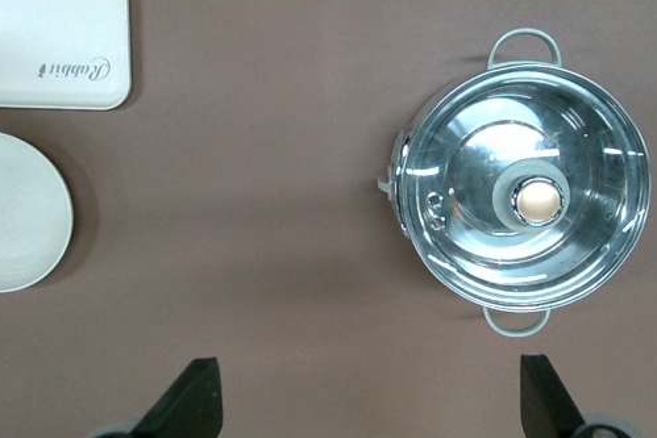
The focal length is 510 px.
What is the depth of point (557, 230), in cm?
56.6
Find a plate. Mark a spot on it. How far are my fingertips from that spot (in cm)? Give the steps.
Where the fingertips would meet: pixel (371, 365), depth ≈ 16.4 cm
Plate: pixel (25, 200), depth ≈ 62.3 cm
Forward = object depth - fingertip depth = 62.3 - 16.4 = 45.9 cm
Right of the fingertips ≈ -45.7 cm
Down from the fingertips ≈ -3.4 cm
Distance = sqrt(forward^2 + right^2 + down^2) = sqrt(45.9^2 + (-45.7)^2 + (-3.4)^2) = 64.9 cm
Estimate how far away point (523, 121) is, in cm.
58.6
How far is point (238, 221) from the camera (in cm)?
63.1
